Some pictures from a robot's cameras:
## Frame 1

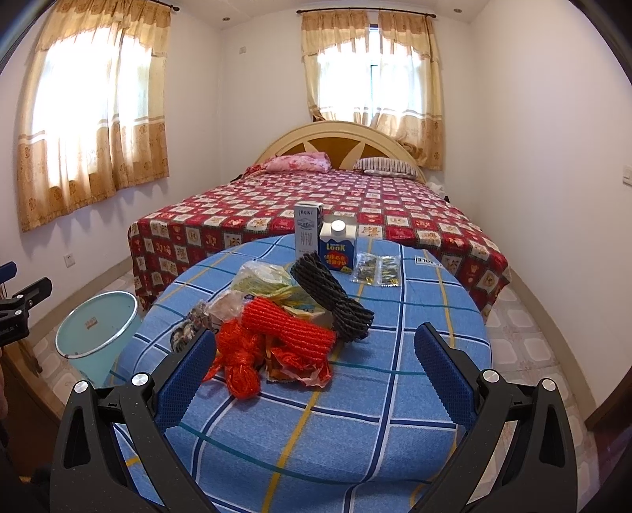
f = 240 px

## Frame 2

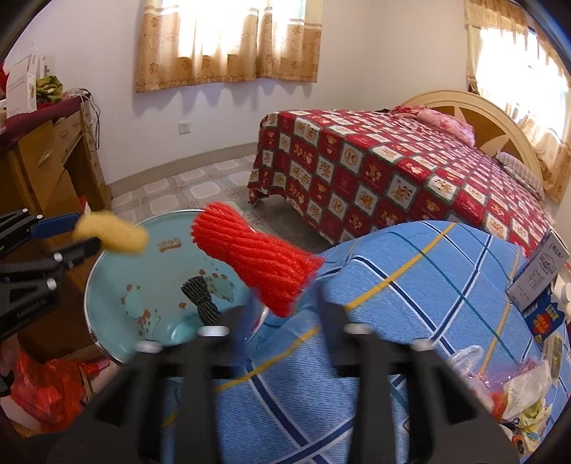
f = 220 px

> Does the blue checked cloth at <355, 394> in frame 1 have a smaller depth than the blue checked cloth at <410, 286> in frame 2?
no
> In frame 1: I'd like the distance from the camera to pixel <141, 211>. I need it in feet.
6.0 ft
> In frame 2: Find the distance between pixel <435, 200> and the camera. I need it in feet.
1.6 ft
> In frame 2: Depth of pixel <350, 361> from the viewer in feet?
0.2 ft
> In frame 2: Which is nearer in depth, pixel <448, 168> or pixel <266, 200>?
pixel <448, 168>
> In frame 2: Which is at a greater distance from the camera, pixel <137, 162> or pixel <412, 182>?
pixel <137, 162>
